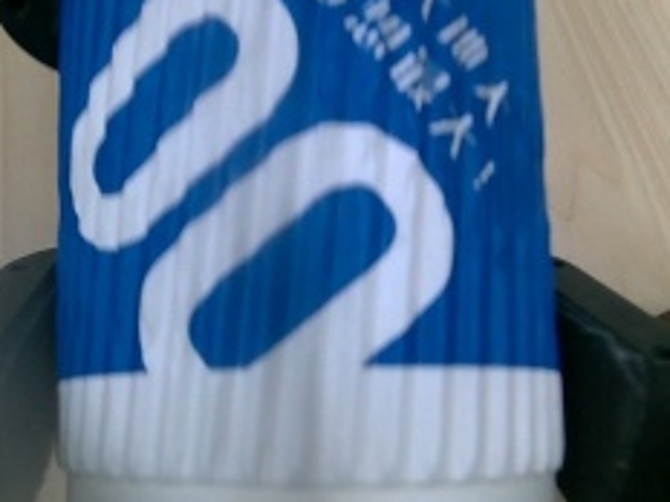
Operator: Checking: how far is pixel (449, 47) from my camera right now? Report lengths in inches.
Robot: 2.5 in.
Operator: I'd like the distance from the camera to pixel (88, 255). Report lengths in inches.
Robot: 2.3 in.
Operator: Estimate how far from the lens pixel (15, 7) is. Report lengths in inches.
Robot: 3.0 in.
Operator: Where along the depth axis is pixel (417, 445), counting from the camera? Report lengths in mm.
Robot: 56 mm.
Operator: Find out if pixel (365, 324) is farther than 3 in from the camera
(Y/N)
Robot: N.
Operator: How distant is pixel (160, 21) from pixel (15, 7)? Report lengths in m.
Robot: 0.034 m.
